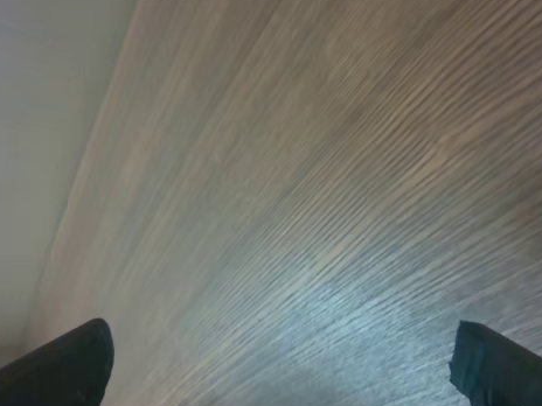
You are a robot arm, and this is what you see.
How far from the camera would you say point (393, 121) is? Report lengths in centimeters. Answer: approximately 16.1 centimeters
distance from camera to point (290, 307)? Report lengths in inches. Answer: approximately 8.0 inches
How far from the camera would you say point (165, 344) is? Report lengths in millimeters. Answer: approximately 314 millimeters
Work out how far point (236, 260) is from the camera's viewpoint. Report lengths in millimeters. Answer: approximately 244 millimeters
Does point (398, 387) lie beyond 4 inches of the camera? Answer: yes
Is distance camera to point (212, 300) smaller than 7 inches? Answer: no
